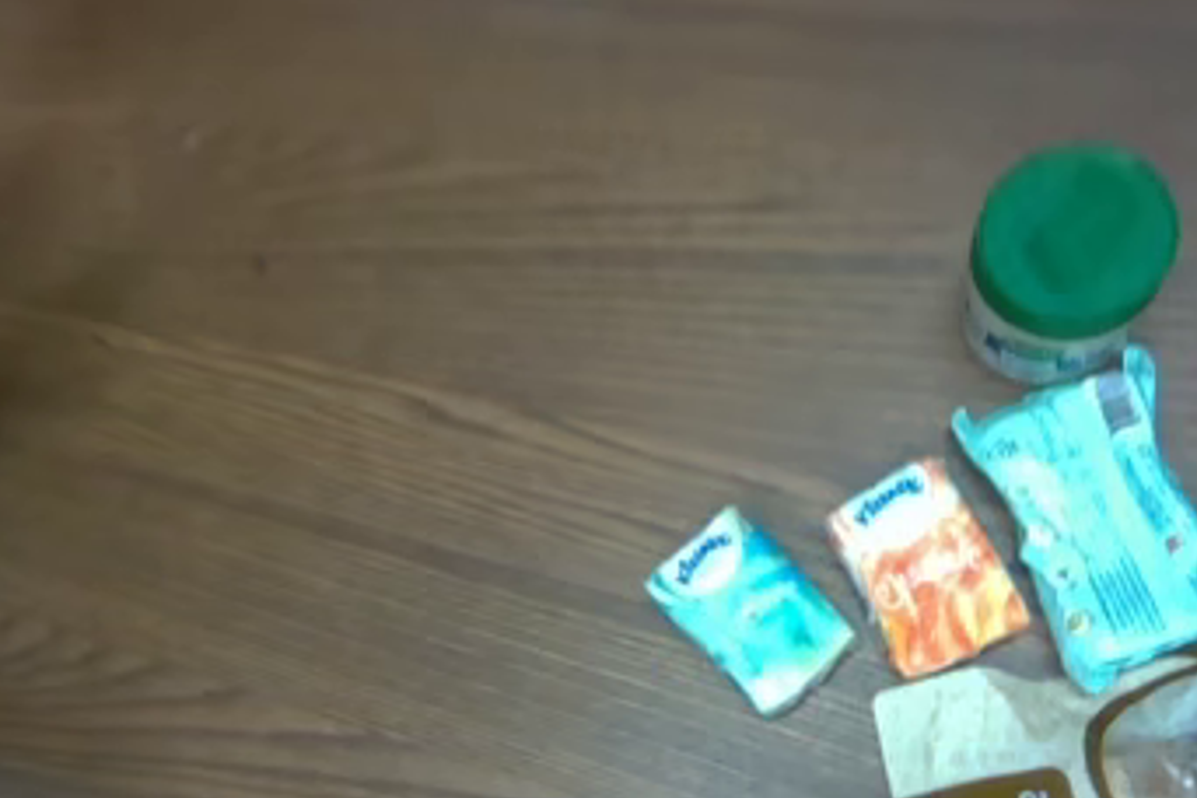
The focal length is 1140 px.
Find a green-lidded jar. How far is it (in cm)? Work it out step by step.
Pixel: (1072, 257)
Edge pixels: (1008, 375), (1122, 147)
Apparent span = sqrt((1122 - 1008)^2 + (375 - 147)^2) = 255 px
True span: about 9.1 cm
Depth = focal length * true span / apparent span = 1140 * 9.1 / 255 = 40.7 cm
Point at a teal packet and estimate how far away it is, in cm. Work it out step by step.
Pixel: (1142, 586)
Edge pixels: (1050, 389), (1168, 651)
Apparent span = sqrt((1168 - 1050)^2 + (651 - 389)^2) = 287 px
True span: about 10.7 cm
Depth = focal length * true span / apparent span = 1140 * 10.7 / 287 = 42.5 cm
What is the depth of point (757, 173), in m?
0.514
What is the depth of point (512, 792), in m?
0.498
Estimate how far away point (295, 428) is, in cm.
56.2
